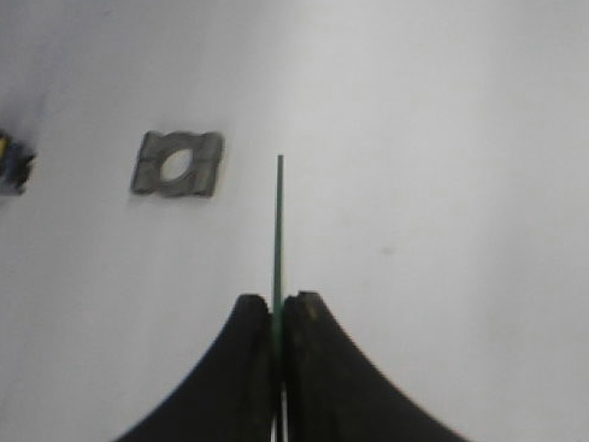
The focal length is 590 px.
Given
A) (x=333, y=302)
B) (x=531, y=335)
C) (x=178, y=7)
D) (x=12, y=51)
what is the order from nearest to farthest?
(x=531, y=335) → (x=333, y=302) → (x=178, y=7) → (x=12, y=51)

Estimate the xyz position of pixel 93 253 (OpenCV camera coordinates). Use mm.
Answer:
(-122, 20, 357)

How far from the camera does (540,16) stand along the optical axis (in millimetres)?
334

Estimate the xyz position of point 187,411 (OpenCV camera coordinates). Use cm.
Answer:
(-1.4, 2.4, 7.6)

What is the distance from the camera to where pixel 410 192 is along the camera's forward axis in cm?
31.8

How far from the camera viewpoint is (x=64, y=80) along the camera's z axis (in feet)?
1.358

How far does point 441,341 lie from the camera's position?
28.9 centimetres

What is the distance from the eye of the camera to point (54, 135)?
15.66 inches

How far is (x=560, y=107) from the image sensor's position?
0.313m

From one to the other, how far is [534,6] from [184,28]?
22.1cm

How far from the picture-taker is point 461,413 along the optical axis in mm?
276

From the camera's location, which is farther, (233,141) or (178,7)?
(178,7)

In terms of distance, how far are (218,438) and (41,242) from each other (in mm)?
338

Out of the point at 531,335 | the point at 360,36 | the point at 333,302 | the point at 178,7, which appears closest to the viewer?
the point at 531,335

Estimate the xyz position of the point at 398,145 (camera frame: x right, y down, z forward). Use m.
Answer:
(0.058, -0.042, 0.329)

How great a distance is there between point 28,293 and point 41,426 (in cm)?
8.0

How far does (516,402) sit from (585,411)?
0.092 ft

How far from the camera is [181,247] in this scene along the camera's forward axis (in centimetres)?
34.3

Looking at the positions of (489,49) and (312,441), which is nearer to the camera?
(312,441)

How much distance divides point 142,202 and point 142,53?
4.48 inches

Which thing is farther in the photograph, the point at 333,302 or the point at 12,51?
the point at 12,51

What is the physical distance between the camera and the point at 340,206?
1.070 feet

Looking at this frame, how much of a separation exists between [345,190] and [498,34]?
0.410ft
